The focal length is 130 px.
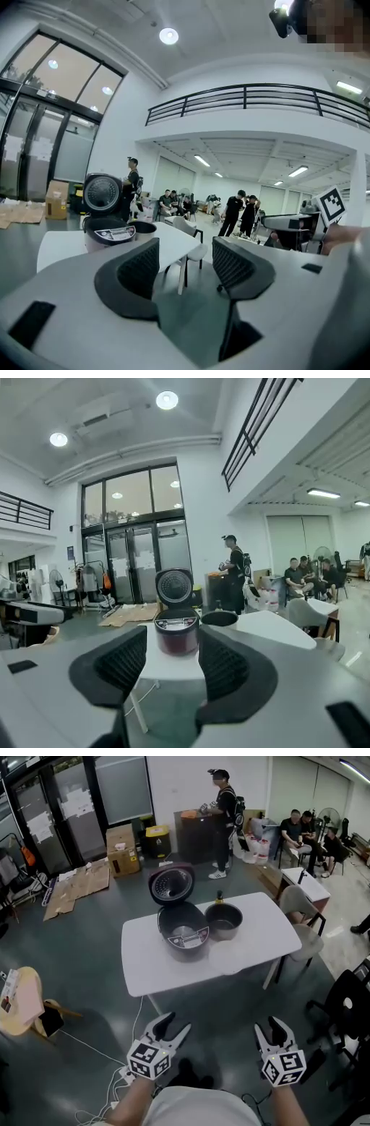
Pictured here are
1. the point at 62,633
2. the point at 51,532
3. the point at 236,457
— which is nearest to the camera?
the point at 62,633

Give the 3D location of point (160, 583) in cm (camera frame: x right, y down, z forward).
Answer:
(-16.8, 14.5, 91.1)

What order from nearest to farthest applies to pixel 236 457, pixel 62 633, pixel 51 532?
pixel 62 633, pixel 236 457, pixel 51 532

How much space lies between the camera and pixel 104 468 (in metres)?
3.310

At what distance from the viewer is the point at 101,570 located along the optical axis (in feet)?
11.592

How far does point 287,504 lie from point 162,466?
4266 mm

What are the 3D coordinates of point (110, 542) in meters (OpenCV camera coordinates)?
(-2.318, -0.645, 3.754)

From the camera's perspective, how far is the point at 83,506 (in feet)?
11.962

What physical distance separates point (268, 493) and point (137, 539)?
147.24 inches

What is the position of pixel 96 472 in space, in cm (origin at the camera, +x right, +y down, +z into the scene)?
(-287.1, -299.4, 330.5)

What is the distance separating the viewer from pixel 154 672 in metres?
0.521

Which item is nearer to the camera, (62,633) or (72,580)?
(62,633)

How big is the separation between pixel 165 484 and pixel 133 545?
2.163 meters

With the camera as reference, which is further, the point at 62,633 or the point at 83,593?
the point at 83,593

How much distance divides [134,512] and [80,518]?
2003 millimetres

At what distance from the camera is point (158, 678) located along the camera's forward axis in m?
0.483

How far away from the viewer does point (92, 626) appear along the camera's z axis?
246.6 cm

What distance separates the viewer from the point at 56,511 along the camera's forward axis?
10.756 feet

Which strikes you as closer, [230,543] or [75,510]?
[230,543]

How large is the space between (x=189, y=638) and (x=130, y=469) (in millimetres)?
4903

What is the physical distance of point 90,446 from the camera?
2862 millimetres

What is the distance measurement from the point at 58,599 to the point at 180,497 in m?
4.896

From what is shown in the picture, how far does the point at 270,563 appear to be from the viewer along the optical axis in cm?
357.9
